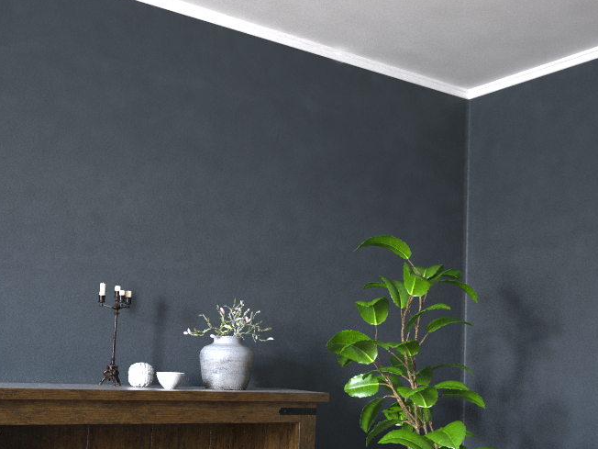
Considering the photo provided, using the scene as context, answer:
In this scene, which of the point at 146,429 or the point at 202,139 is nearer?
the point at 146,429

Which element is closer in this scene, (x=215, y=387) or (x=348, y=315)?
(x=215, y=387)

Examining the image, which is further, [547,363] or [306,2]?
[547,363]

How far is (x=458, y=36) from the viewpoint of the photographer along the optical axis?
4.23 meters

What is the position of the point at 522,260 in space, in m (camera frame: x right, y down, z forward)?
(1.25, 0.20, 4.53)

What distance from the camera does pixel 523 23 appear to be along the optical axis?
4.04 meters

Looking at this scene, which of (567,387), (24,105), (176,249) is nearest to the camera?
(24,105)

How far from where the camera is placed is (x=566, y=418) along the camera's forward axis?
4.15 metres

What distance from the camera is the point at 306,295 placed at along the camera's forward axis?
13.8ft

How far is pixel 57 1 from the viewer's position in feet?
11.9

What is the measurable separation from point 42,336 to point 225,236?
3.28ft

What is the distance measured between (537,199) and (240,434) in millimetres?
2068

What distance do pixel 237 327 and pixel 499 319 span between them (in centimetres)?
159

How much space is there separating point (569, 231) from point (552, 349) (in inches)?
24.7

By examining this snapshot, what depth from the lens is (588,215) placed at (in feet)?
13.8

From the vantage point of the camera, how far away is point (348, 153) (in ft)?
14.7

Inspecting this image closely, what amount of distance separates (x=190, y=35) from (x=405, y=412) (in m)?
2.06

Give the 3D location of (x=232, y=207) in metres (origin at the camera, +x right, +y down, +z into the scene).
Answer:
(-0.33, -0.08, 4.02)

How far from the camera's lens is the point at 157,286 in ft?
12.3

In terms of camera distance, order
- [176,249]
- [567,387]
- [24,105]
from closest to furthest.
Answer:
[24,105]
[176,249]
[567,387]

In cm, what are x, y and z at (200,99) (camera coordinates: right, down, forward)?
(-48, -61, 398)

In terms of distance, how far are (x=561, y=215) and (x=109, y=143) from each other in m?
2.38

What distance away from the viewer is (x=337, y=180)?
441 centimetres
